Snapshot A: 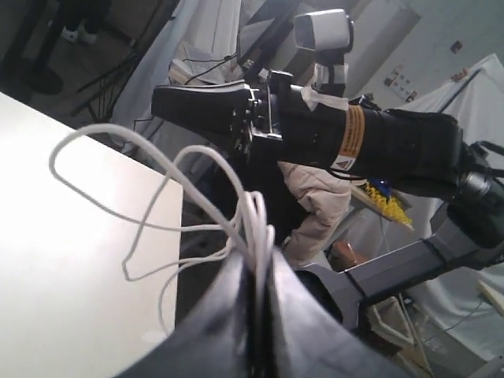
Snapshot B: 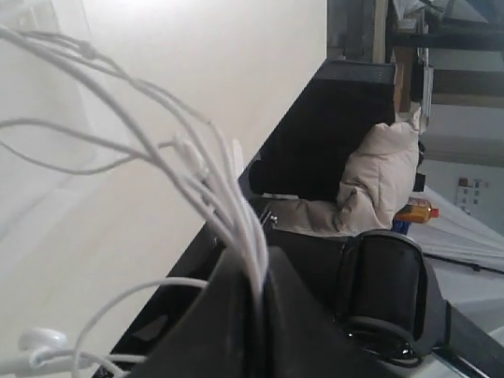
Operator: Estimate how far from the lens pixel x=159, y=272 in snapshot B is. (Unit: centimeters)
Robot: 34.1 cm.
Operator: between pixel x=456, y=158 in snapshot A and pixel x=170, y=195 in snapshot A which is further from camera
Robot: Pixel x=170, y=195 in snapshot A.
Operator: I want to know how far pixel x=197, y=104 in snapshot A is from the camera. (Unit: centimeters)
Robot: 29.7 cm.
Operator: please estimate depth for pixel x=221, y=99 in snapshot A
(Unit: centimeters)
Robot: 29.7 cm.
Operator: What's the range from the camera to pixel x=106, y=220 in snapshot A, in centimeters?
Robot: 59.8 cm.
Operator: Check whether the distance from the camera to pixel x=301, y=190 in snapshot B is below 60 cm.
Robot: No.
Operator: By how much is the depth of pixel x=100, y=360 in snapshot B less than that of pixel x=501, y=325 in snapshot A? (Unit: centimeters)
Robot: 179.2 cm.
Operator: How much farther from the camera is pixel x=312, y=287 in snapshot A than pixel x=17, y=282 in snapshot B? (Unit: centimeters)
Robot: 22.9 cm.
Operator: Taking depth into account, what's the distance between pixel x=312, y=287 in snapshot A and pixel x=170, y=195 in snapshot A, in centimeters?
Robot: 40.0 cm.
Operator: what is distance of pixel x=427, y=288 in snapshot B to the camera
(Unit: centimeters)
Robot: 43.7 cm.
